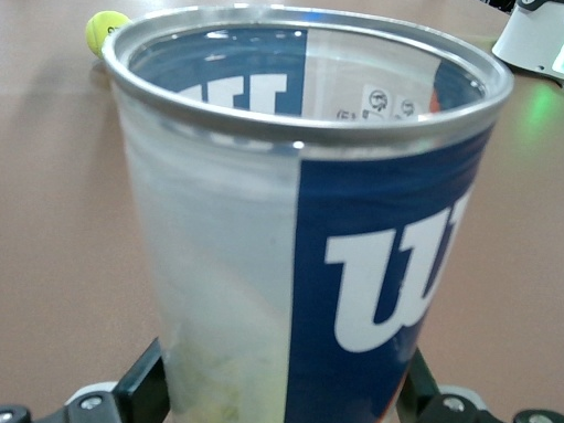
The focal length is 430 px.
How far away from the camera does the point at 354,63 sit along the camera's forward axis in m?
0.126

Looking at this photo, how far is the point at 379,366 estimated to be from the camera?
0.099 metres

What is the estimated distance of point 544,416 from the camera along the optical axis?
0.098 metres

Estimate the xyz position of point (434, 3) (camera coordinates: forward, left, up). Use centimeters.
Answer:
(105.4, -38.9, 53.0)

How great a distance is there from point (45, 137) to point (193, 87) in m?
0.398

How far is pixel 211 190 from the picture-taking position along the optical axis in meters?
0.078

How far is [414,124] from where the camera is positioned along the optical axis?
2.74 inches

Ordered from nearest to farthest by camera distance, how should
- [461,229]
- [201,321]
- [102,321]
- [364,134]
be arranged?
[364,134], [201,321], [102,321], [461,229]

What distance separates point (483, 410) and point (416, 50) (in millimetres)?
99

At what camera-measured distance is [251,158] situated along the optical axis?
7.3 centimetres

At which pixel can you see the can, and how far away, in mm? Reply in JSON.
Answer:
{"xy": [309, 234], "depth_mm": 77}

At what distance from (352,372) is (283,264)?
3.5cm

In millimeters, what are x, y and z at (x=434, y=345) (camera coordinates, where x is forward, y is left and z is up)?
(272, -99, -87)

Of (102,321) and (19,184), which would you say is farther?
(19,184)

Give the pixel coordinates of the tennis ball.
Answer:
(104,32)

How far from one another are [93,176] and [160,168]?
0.353 meters

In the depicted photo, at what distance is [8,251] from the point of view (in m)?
0.323

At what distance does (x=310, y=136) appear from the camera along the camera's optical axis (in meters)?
0.069

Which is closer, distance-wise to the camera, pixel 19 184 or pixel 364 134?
pixel 364 134
